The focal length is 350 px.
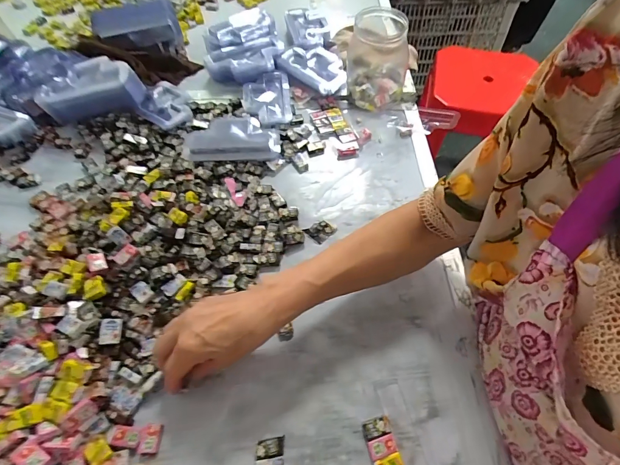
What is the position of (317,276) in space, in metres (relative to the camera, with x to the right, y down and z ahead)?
(0.009, 0.044, 0.361)

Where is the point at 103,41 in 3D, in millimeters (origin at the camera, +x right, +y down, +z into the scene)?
(-347, -324, 642)

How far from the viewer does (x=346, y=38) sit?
0.695m

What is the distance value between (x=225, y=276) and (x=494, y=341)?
1.058 ft

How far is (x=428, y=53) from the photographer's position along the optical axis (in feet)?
4.845

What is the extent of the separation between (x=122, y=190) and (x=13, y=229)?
0.488 feet

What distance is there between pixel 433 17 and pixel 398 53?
95.0 centimetres

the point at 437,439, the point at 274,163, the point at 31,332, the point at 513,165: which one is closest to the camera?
the point at 513,165

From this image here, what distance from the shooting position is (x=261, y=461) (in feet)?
1.132

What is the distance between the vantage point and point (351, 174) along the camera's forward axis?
1.766 feet

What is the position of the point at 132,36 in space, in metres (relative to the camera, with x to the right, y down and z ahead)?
(-0.306, -0.341, 0.653)

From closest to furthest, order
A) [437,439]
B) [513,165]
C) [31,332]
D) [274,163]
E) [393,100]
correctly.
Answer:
[513,165] → [437,439] → [31,332] → [274,163] → [393,100]

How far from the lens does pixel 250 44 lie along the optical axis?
0.666m

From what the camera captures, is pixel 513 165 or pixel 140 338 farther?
pixel 140 338

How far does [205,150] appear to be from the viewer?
0.540 metres

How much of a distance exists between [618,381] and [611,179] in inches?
4.86

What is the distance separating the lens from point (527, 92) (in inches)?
9.77

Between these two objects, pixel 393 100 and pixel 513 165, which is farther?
pixel 393 100

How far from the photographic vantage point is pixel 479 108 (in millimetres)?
952

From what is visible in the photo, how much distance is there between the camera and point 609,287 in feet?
0.646

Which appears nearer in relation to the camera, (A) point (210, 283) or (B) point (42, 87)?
(A) point (210, 283)

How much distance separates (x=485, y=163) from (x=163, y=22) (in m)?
0.626

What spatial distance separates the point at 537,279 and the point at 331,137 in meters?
0.392
